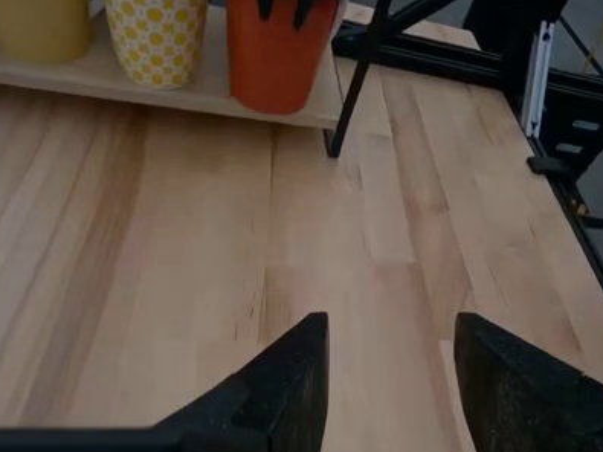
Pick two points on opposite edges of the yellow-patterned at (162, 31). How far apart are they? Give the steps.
Actual size ≈ 7.2 cm
Edge pixels: (112, 31), (202, 31)
Size in pixels = 202 - 112 = 90 px
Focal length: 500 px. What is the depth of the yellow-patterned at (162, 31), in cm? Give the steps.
Distance from the camera = focal length × actual size / size in pixels = 500 × 7.2 / 90 = 40.0 cm
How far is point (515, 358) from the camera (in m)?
0.08
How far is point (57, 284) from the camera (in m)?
0.34
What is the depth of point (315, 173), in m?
0.50
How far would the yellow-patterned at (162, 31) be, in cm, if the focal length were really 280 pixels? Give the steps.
Distance from the camera = focal length × actual size / size in pixels = 280 × 7.2 / 90 = 22.4 cm
